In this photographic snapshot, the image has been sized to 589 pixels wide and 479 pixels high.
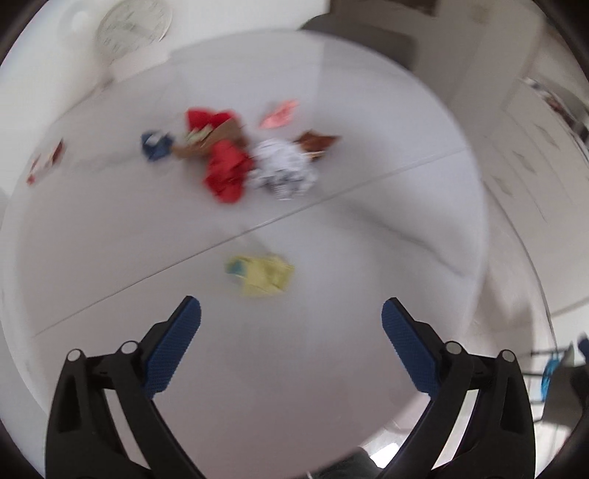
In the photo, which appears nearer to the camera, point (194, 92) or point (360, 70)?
point (194, 92)

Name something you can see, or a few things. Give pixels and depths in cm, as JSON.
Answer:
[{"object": "blue scrap", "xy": [157, 144], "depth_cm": 24.2}, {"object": "yellow wrapper", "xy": [261, 275], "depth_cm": 18.2}, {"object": "brown wrapper", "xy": [317, 142], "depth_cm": 27.0}, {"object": "white oval table", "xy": [350, 258], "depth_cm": 22.2}]

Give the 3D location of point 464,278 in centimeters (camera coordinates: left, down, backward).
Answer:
(-21.1, 4.6, -21.5)

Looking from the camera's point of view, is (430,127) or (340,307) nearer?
(340,307)

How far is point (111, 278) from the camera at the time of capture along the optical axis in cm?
19.9

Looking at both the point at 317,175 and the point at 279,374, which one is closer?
the point at 279,374

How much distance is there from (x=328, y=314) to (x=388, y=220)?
12.6 centimetres

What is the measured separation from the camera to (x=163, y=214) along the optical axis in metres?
0.233

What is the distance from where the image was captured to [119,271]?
0.203m

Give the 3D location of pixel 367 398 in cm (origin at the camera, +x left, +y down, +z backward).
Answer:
(-7.1, 14.6, -16.5)

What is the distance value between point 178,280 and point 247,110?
0.273 metres

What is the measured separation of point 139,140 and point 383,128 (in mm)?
403

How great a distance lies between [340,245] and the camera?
227 mm

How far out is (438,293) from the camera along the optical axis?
208 millimetres

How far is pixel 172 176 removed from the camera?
0.257 metres

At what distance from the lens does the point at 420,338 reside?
0.237 ft

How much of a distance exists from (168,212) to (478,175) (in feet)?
1.600

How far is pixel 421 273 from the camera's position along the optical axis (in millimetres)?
217
